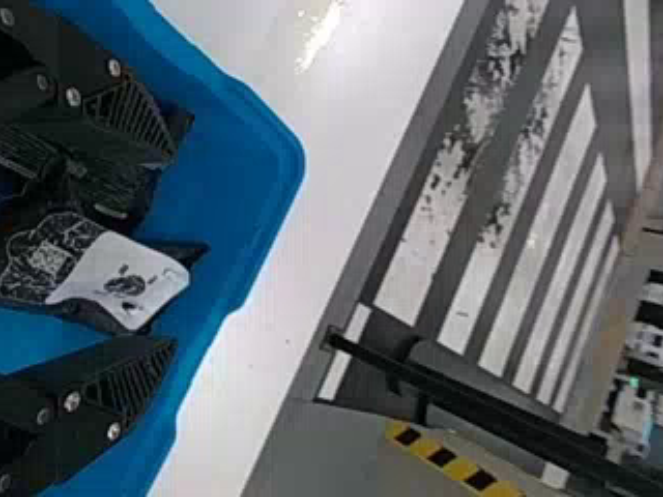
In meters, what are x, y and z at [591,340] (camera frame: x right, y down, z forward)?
(3.403, 1.208, 5.897)

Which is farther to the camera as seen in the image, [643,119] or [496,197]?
[643,119]

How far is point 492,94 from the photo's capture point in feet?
7.45

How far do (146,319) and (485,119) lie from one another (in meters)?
2.30

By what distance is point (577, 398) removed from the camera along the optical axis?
6.00 m

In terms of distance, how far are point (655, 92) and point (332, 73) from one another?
6.34m

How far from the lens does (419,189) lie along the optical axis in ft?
6.49

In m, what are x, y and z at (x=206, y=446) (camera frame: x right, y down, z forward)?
(-0.114, 0.180, 0.406)

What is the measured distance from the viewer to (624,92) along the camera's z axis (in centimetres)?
416.5

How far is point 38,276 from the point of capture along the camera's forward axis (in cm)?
22.4

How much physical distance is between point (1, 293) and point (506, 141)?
104.38 inches

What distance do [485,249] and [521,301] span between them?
0.95 metres

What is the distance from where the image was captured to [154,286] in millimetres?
273

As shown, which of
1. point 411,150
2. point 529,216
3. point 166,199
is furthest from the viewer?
point 529,216

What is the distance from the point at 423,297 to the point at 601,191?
317.7cm

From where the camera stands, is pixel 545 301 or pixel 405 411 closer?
pixel 405 411

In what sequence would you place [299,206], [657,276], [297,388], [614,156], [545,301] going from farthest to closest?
[657,276], [614,156], [545,301], [297,388], [299,206]

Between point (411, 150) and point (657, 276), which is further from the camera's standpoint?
point (657, 276)

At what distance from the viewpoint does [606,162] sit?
4267 millimetres

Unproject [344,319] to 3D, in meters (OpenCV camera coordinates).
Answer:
(0.053, 0.284, 1.795)

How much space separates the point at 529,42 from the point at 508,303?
5.526 feet

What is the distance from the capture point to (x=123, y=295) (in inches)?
10.27

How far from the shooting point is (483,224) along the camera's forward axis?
2553 mm
